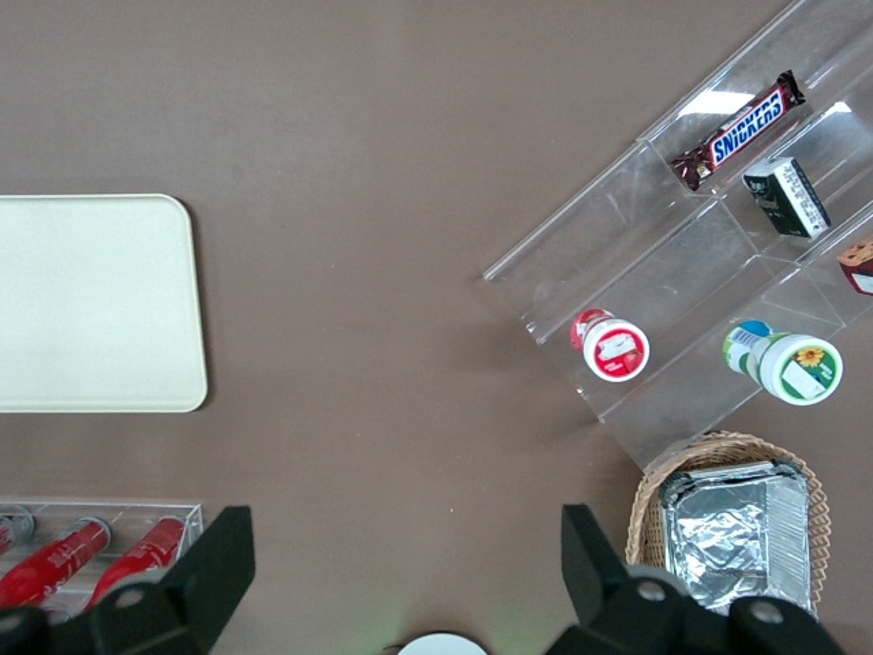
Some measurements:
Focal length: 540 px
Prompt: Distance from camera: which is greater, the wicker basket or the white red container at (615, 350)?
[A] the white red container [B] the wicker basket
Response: B

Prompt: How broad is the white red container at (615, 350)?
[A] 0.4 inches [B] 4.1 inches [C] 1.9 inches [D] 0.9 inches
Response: C

